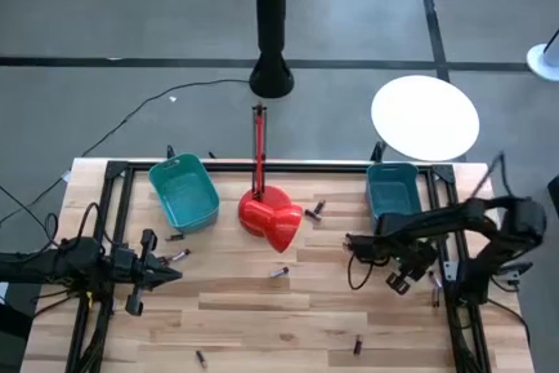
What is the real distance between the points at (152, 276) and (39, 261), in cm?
24.6
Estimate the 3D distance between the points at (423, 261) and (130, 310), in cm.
65.0
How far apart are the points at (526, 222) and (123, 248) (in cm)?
72.8
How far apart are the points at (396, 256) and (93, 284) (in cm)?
67.3
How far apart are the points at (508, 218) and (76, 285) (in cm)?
86.9
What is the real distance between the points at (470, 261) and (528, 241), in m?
0.238
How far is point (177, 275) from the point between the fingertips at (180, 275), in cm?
0.9
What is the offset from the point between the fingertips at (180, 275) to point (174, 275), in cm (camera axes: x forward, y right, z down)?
-0.7, -1.2, -0.1
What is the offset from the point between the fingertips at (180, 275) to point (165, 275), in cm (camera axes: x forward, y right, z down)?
-1.0, -3.0, -0.1
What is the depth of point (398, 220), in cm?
82.5
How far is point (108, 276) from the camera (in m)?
0.848
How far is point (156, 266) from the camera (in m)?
0.867
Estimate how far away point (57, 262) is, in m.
0.859
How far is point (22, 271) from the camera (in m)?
0.872
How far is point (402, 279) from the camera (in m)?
0.972
